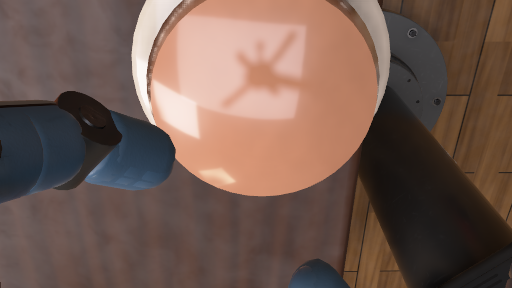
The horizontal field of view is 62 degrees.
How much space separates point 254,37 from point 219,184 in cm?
11.8

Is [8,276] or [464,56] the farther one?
[464,56]

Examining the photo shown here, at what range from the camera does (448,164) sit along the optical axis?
70.6 cm

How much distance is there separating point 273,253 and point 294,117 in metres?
0.225

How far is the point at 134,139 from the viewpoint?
100 mm

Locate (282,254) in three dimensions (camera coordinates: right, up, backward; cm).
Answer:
(2.9, -12.0, -45.8)

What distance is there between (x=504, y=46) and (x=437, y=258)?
854mm

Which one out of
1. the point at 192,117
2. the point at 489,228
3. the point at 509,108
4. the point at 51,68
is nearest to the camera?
the point at 192,117

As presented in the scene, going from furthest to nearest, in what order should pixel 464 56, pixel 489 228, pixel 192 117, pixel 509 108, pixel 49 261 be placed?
1. pixel 509 108
2. pixel 464 56
3. pixel 489 228
4. pixel 49 261
5. pixel 192 117

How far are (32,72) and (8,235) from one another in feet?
0.617

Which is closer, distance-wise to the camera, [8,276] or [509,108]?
[8,276]

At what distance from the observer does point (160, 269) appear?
465mm

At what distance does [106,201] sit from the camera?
0.420m

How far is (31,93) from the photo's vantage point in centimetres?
36.5

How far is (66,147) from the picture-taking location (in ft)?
0.269

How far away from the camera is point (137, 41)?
0.328 m

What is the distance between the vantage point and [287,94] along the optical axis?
0.886ft

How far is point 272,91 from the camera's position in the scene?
26.9 centimetres

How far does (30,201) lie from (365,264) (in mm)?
1320

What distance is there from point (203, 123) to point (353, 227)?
1253 mm

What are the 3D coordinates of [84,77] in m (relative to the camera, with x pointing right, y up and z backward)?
(-0.146, 0.056, -0.359)

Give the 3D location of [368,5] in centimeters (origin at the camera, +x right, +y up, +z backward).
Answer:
(8.5, 10.4, -31.8)

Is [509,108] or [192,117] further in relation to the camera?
[509,108]
